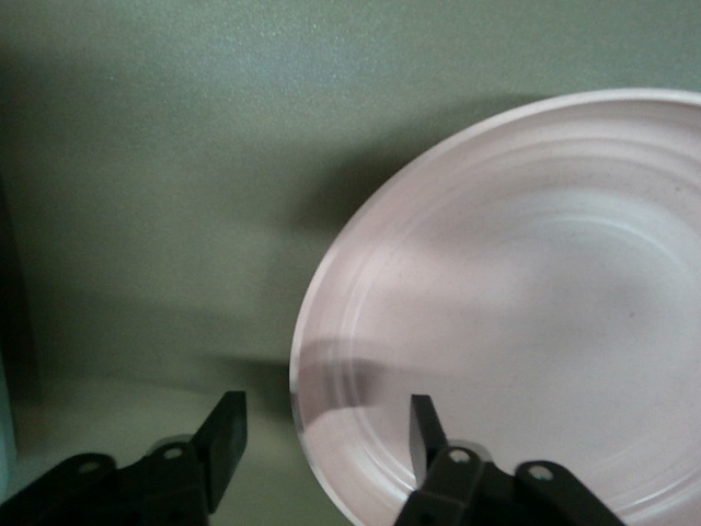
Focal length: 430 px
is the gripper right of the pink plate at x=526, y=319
No
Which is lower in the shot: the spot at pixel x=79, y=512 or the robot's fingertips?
The spot at pixel x=79, y=512
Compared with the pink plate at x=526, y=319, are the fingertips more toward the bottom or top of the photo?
Bottom
